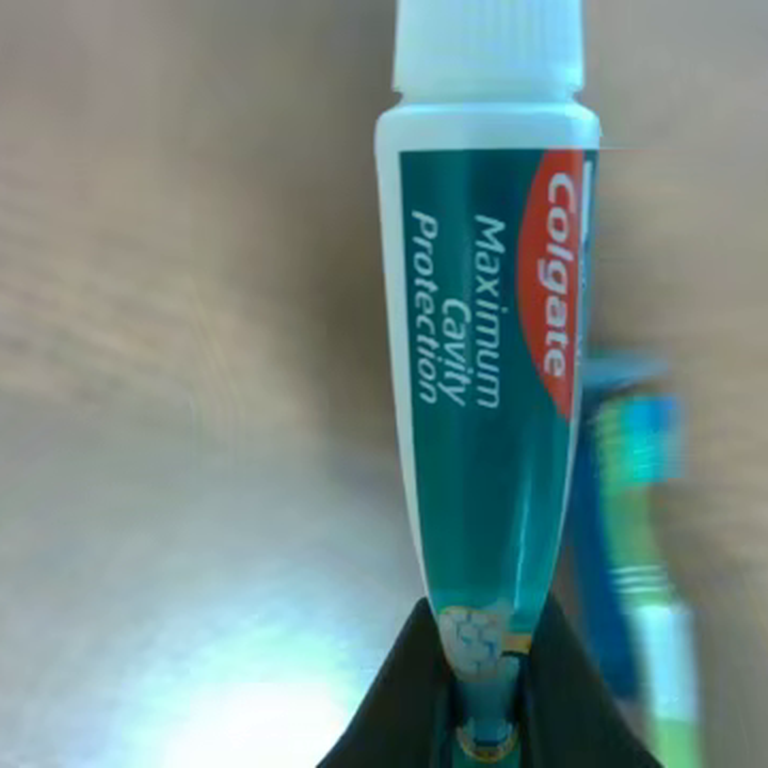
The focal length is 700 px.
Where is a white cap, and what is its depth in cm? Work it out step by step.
Position in the image: (474, 43)
Edges: (397, 46), (581, 46)
Span in pixels = 581 - 397 = 184 px
Real span ≈ 1.8 cm
Depth = focal length * real span / span in pixels = 700 * 1.8 / 184 = 6.8 cm
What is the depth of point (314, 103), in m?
0.248
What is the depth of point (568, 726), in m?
0.061
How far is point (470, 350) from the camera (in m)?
0.066
